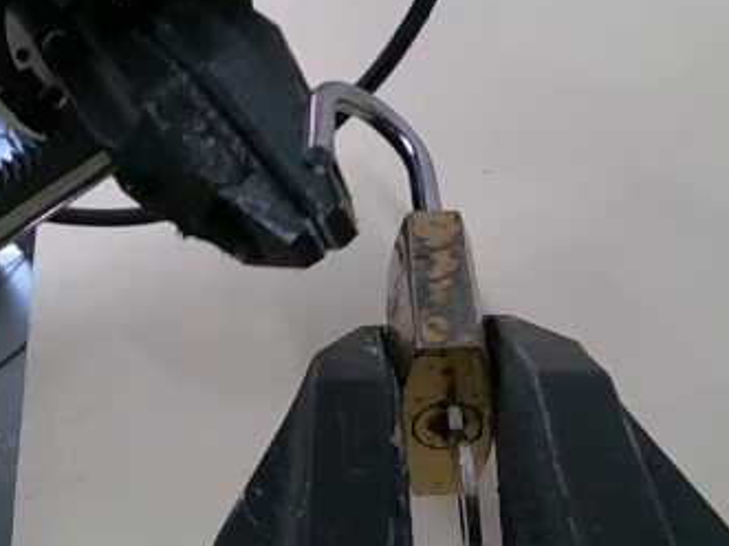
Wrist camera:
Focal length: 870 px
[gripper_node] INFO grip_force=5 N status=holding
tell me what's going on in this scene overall two dark grippers are working over a pale, plain surface. the nearer one is clamping a worn brass padlock with a key in it, and the other is up by the open shackle. a black cable runs behind them.
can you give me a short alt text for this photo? a robot gripper holds a worn padlock with its shackle open while a second dark gripper sits close by.
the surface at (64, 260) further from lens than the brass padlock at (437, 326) yep
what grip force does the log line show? the log line shows a grip force of 5 N.
